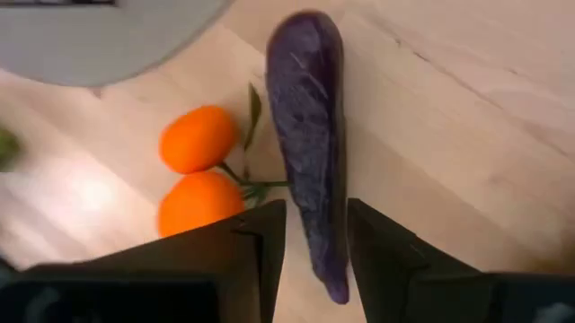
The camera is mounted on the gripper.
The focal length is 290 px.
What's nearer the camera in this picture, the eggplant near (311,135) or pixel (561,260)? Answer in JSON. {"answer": "eggplant near (311,135)"}
